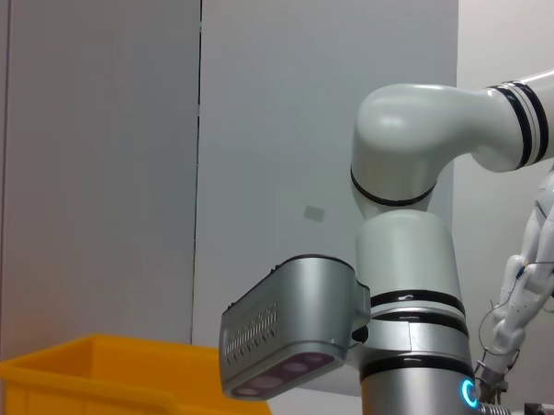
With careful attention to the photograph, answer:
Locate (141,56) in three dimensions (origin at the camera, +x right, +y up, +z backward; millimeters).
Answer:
(-180, 202, -750)

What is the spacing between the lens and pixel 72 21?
61.6cm

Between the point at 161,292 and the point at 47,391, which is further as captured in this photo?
the point at 161,292

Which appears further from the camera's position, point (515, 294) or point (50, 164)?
point (515, 294)

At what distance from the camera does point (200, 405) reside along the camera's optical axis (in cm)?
57.6

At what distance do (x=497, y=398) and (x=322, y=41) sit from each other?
1776 mm

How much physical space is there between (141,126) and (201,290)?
0.984 feet

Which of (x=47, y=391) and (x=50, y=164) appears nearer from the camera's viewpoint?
(x=47, y=391)

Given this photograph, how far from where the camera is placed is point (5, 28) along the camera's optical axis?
1.722ft

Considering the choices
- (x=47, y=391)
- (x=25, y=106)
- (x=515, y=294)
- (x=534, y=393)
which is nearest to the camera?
(x=47, y=391)

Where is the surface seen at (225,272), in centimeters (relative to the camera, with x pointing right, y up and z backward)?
(-8.3, -10.5, -90.5)

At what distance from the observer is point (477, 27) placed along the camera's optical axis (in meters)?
2.443

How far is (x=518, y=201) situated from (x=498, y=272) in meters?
0.322

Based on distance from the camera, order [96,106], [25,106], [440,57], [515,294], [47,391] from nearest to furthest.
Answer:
[47,391] < [25,106] < [96,106] < [440,57] < [515,294]

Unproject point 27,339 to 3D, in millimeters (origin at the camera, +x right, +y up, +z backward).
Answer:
(-252, -133, -569)

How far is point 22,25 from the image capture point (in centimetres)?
54.5

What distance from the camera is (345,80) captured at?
2.807 feet

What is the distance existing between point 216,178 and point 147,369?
1.254ft

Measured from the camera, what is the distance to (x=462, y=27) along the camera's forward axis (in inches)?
96.57

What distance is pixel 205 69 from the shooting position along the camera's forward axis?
907 millimetres

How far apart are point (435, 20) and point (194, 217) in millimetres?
477

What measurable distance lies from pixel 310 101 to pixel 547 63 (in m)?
1.916

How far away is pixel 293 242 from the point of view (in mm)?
877
